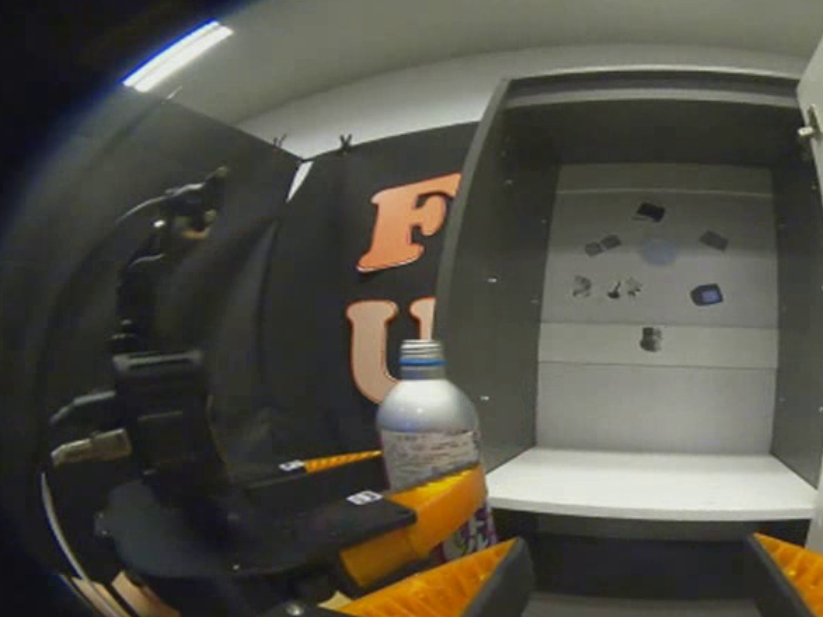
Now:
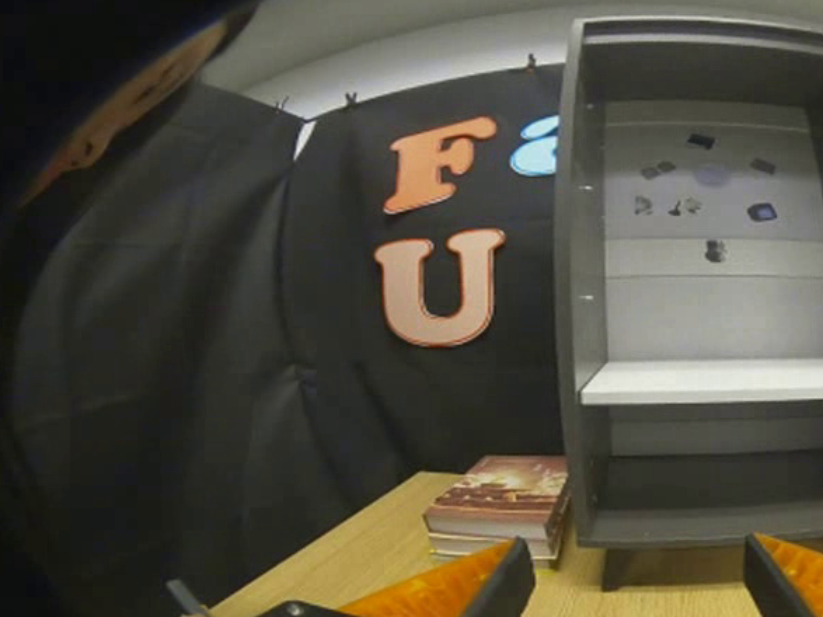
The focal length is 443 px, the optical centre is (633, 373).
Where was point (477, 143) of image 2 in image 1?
[447, 207]
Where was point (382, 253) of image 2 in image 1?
[353, 310]
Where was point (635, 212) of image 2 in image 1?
[574, 293]
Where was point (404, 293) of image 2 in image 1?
[369, 354]
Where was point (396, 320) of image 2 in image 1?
[361, 379]
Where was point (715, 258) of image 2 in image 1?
[650, 347]
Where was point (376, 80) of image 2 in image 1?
[370, 122]
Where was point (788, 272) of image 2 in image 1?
[728, 363]
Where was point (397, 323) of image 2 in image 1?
[362, 381]
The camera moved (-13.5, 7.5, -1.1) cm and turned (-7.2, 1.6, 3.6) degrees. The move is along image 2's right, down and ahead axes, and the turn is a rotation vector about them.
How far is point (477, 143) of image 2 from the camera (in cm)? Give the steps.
Same point in image 1: (447, 207)
Lens distortion: too large to triangulate
Estimated depth ≈ 85.8 cm
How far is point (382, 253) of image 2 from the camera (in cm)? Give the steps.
Same point in image 1: (353, 310)
Lens distortion: too large to triangulate
Estimated depth ≈ 88.3 cm
